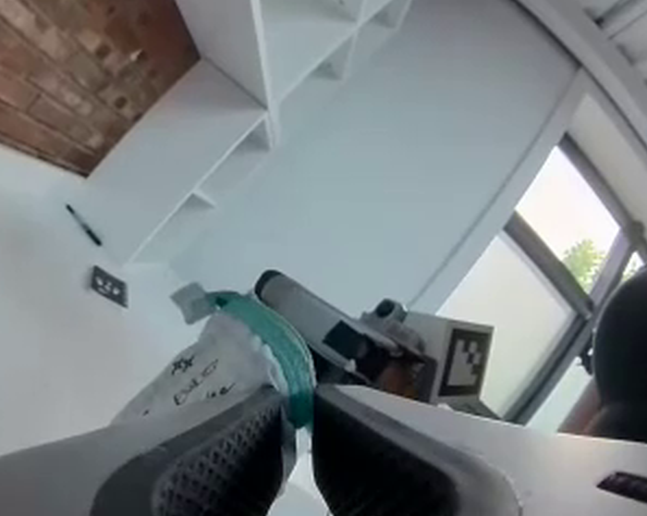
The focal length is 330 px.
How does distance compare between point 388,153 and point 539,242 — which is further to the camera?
point 539,242

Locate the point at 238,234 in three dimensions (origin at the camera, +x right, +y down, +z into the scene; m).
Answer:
(-0.295, -0.082, 1.119)

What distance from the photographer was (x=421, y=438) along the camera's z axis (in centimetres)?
7.2

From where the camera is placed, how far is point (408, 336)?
254 mm

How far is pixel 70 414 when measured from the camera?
27.5 centimetres

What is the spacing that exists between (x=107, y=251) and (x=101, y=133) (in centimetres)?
32.5

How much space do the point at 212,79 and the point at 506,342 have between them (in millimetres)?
1785

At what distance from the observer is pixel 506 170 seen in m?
1.289

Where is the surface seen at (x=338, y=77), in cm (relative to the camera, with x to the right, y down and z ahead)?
(5.9, -59.3, 99.2)

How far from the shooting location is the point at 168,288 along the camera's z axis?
839 mm

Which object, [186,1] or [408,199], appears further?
[408,199]

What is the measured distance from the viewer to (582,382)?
1.717 metres

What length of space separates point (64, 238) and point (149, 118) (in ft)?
1.127

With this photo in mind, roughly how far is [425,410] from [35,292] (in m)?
0.510

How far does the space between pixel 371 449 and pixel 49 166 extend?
77.4 cm

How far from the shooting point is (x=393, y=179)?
47.55 inches

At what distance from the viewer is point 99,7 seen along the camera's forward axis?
42.9cm

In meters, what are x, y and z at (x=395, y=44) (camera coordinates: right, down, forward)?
(0.313, -0.871, 1.192)

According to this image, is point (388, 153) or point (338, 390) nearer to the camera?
point (338, 390)

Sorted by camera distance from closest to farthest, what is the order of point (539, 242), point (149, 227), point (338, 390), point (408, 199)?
point (338, 390), point (149, 227), point (408, 199), point (539, 242)

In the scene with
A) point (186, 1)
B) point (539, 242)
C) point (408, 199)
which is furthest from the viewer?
point (539, 242)

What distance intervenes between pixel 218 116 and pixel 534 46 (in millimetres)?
1601

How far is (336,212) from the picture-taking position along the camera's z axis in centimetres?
117.7
